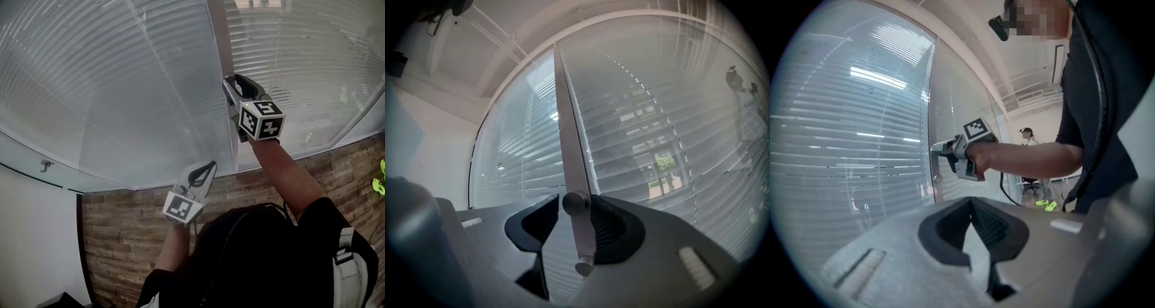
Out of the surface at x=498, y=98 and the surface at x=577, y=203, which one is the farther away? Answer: the surface at x=498, y=98
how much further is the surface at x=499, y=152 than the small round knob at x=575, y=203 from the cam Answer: ~23cm
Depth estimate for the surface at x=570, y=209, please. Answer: ~10cm
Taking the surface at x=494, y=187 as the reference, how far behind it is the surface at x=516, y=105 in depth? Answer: ~6cm
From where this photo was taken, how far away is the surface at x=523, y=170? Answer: ~22cm
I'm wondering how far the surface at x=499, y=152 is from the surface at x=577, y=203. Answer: ~41cm
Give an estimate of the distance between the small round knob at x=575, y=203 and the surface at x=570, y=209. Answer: ~1cm
